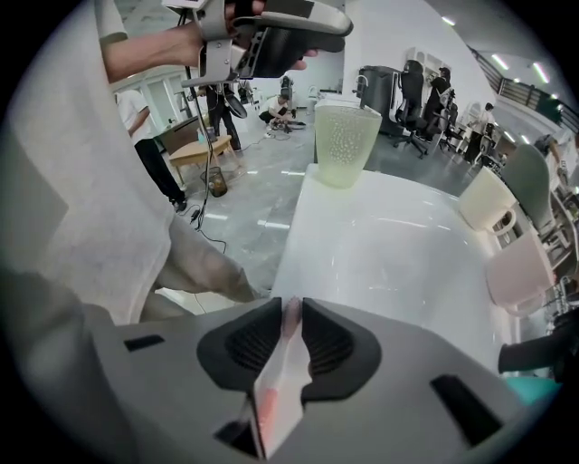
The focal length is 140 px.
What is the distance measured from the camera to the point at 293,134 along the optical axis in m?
2.499

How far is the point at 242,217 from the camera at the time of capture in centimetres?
126.2

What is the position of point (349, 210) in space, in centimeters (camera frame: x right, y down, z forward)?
(7.3, -2.8, 16.8)

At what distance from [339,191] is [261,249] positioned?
3.142 feet

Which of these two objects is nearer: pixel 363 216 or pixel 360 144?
pixel 360 144

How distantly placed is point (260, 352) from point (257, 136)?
11.083 feet

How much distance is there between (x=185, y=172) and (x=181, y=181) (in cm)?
38.2

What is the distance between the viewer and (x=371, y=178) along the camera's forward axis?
20.1cm

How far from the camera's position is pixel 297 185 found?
4.900 feet

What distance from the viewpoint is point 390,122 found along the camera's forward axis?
1.524m

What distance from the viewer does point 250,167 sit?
1792 mm

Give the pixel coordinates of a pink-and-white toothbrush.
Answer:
(274,396)

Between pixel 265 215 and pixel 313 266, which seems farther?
pixel 265 215

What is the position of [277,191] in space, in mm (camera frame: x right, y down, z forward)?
(-178, -445, 1449)

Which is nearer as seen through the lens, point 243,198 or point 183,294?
point 183,294

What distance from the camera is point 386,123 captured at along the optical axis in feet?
5.105

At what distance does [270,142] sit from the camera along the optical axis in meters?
2.274

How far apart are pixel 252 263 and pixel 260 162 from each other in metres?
1.525
